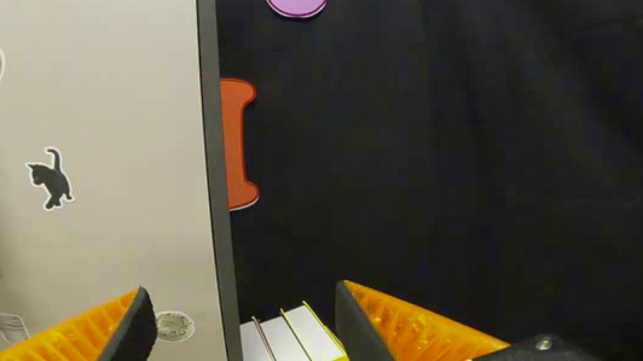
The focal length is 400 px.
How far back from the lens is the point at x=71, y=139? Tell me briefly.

The camera is 0.276 m from the point at x=71, y=139.

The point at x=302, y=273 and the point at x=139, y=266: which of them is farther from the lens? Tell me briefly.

My answer is the point at x=302, y=273.

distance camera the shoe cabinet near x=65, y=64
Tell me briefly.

Around 0.259 m.

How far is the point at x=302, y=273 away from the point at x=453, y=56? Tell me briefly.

The distance is about 0.729 m.

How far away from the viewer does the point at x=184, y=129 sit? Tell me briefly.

I'd say 0.316 m.

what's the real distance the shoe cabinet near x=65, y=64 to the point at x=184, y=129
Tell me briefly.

Approximately 0.126 m.

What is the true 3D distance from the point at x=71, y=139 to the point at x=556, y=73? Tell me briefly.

About 0.910 m, straight-line.

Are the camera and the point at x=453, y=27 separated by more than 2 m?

Nope

